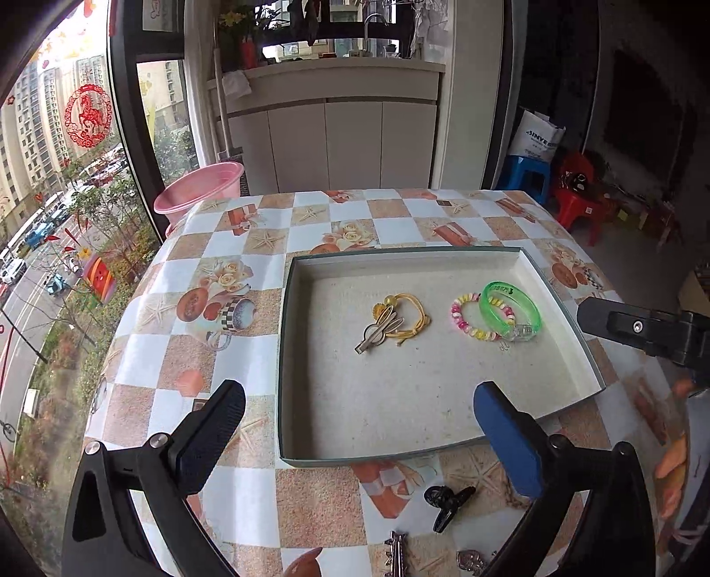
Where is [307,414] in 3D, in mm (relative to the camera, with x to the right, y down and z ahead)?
(-42, 90, 209)

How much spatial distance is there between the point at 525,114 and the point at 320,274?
159.4 cm

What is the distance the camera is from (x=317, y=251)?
0.355 meters

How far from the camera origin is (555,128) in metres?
0.977

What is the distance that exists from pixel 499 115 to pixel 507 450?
1.548 m

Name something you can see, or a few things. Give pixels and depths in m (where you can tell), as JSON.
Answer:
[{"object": "pink basin", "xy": [200, 187], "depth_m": 0.976}, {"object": "metal hair clip", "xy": [396, 555]}, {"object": "shallow grey tray", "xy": [306, 364], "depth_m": 0.241}, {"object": "checkered patterned cloth", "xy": [249, 337], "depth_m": 0.262}, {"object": "pink-and-yellow bead bracelet", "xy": [471, 318]}, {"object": "small silver ornament", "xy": [471, 562]}]

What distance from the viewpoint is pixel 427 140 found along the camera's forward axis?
1.266 meters

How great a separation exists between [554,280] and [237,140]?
1.471m

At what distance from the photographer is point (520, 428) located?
0.071 metres

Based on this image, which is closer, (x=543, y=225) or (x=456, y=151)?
(x=543, y=225)

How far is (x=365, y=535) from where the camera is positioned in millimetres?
144

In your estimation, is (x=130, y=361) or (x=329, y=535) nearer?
(x=329, y=535)

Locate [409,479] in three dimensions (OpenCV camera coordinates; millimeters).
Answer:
(39, 133, 174)

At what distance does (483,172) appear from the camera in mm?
1286

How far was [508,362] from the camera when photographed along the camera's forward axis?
23.5cm

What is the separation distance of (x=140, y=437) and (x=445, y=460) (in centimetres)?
26.9

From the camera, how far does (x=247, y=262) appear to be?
338mm

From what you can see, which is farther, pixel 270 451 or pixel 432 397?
pixel 432 397
